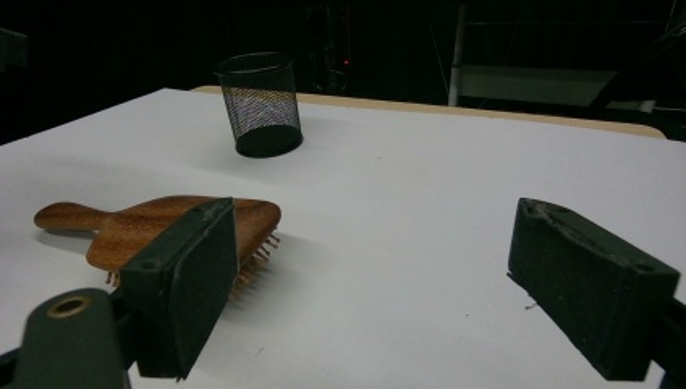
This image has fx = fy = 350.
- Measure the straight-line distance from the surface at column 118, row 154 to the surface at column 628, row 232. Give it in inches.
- about 20.7 in
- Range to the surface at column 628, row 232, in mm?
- about 259 mm
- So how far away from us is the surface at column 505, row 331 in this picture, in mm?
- about 199 mm
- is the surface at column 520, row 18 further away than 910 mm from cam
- yes
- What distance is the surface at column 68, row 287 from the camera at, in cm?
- about 25.1 cm
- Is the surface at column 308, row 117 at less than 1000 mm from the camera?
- yes
